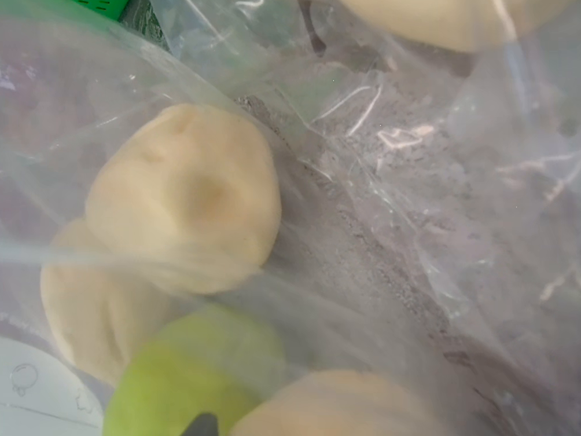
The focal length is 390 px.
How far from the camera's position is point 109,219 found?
146 millimetres

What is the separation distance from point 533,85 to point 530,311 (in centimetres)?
5.7

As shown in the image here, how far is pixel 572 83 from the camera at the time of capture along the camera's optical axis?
0.297 ft

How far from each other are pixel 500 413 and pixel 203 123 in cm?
13.1

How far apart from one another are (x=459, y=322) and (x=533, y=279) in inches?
1.01

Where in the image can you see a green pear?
[178, 385]

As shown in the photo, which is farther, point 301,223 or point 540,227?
point 301,223

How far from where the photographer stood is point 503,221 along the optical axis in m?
0.105

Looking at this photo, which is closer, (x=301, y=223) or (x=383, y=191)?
(x=383, y=191)

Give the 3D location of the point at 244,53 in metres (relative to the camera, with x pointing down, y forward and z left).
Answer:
(-0.077, 0.201, 0.022)

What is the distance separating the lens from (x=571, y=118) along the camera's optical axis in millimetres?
91

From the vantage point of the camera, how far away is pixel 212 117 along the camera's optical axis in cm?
15.0

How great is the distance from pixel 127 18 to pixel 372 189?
10.78 inches

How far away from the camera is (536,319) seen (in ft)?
0.323

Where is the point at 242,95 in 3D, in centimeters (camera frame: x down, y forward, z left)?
(-5.8, 20.1, 2.2)

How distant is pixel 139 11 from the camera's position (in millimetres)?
305

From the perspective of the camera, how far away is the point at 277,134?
0.180 meters

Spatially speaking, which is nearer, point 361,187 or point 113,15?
point 361,187
